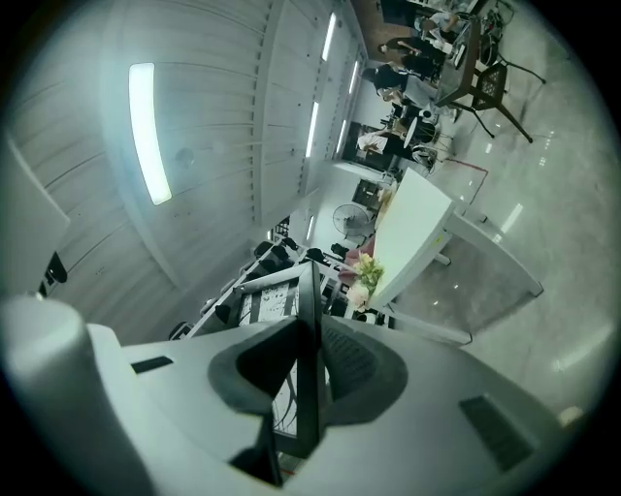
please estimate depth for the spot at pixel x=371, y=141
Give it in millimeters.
2773 millimeters
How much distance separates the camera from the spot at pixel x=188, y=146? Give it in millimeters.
1181 millimeters
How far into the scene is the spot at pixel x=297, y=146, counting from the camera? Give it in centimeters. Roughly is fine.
321 centimeters
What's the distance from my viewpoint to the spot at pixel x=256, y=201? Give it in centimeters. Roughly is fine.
269 centimeters
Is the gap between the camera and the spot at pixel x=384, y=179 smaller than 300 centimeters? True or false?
false
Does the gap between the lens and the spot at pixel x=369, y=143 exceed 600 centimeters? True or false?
false
